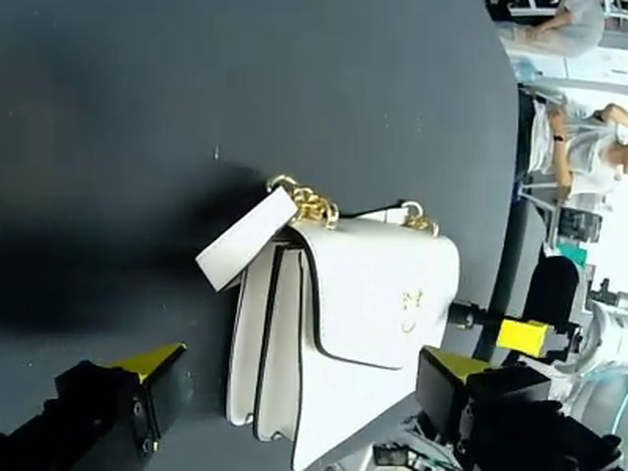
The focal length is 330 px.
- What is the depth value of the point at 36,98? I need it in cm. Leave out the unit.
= 9.2
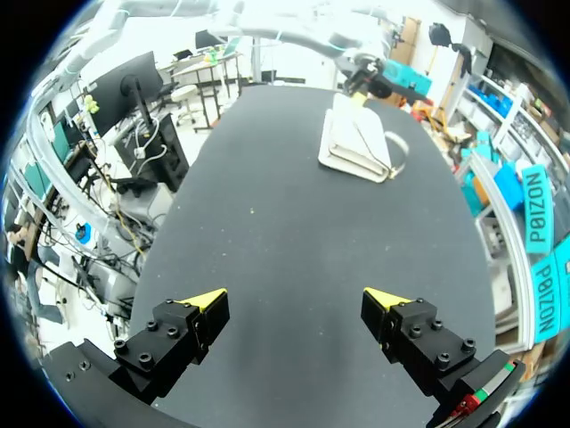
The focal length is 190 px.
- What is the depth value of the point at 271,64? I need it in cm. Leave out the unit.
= 147.8
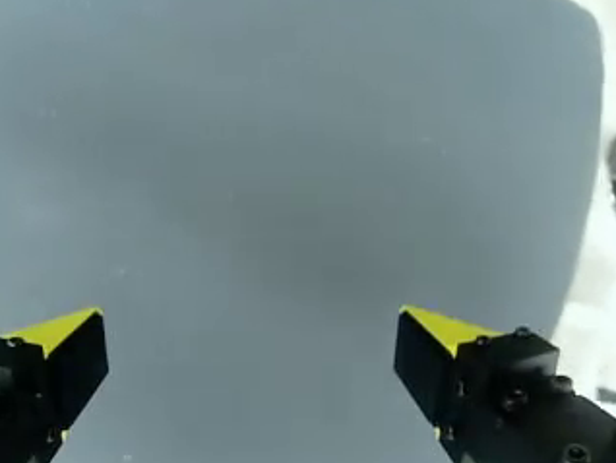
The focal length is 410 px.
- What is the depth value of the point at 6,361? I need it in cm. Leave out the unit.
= 6.6
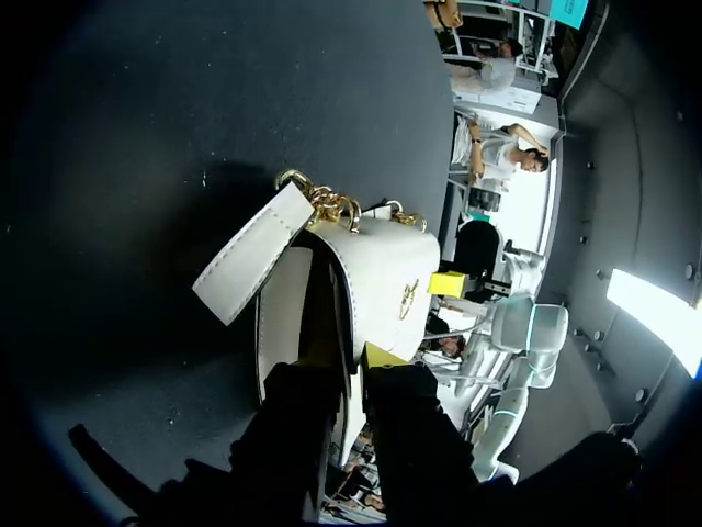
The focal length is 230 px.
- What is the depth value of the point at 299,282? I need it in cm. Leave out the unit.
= 11.0
